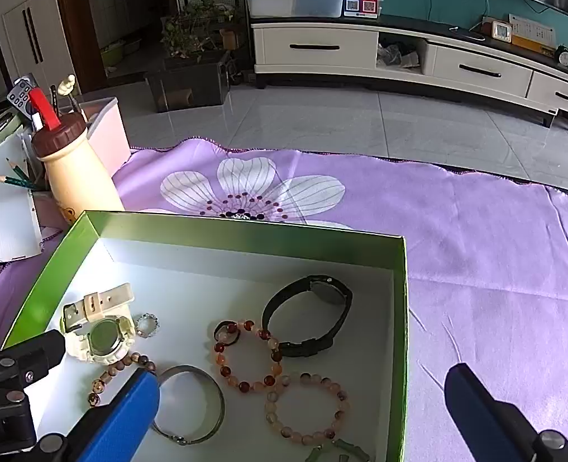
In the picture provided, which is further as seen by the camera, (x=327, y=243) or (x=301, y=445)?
(x=327, y=243)

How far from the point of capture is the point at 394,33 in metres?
1.463

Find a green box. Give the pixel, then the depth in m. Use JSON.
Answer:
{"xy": [400, 354], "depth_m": 0.182}

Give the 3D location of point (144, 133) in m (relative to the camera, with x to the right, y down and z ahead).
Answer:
(-0.675, -0.486, 1.538)

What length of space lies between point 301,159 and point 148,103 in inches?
68.06

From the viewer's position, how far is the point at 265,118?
150.3 centimetres

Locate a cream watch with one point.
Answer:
[99,323]

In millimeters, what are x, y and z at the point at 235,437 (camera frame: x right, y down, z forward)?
(-35, 141, 205)

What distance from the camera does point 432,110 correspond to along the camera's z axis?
1538 mm

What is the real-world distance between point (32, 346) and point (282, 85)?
1861mm

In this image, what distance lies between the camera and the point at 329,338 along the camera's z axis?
24.3 cm

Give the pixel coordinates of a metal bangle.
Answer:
[190, 405]

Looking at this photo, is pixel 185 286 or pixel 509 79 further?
pixel 509 79

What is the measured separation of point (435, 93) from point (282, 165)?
155.9 centimetres

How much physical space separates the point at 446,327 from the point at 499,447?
215 mm

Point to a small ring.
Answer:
(146,323)

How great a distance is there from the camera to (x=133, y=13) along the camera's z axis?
8.679 ft

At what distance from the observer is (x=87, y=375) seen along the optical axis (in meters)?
0.240

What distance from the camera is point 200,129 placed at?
1.492 m

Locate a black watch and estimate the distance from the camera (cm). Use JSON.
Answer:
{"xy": [309, 316], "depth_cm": 27.2}

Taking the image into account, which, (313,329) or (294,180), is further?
(294,180)

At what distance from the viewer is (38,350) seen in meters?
0.123
